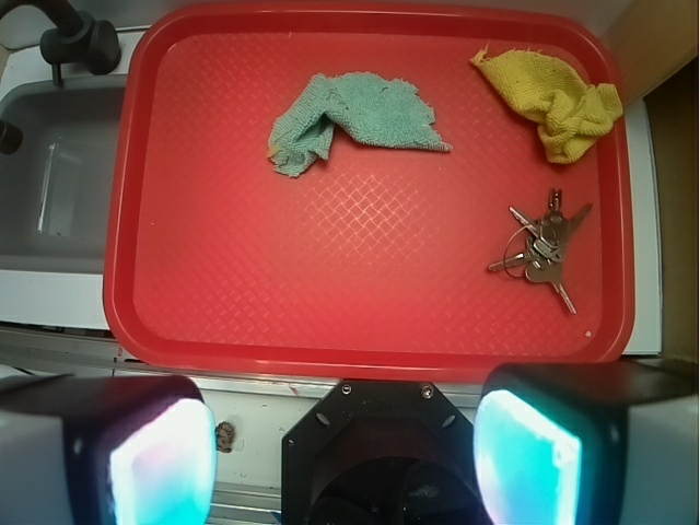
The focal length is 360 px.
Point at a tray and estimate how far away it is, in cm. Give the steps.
Pixel: (361, 340)
Edges: (115, 180), (629, 201)
Apparent span = √((629 - 115)² + (201 - 180)²) = 514 px
Actual span ≈ 41.6 cm
Distance from the camera = focal length × actual span / apparent span = 360 × 41.6 / 514 = 29.1 cm
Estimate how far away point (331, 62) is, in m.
0.304
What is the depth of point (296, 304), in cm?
28.6
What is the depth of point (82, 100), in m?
0.321
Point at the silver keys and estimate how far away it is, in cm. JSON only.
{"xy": [540, 251], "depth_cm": 27.9}
